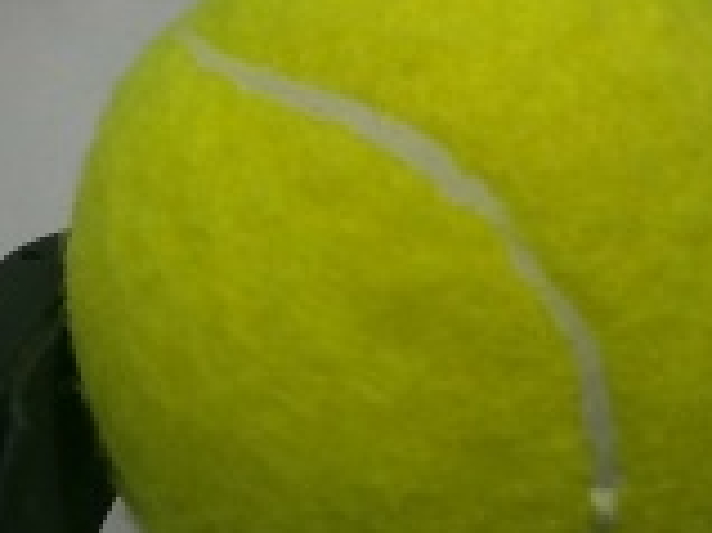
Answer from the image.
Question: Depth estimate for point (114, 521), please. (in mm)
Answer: Roughly 165mm from the viewpoint.

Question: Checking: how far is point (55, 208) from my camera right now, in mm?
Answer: About 197mm.

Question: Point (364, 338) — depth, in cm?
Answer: Its depth is about 5.9cm.

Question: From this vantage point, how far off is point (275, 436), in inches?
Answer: Somewhere near 2.4in.

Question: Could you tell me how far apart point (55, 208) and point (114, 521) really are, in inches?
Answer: I get 2.6in.

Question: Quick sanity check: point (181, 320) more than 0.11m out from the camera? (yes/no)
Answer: no

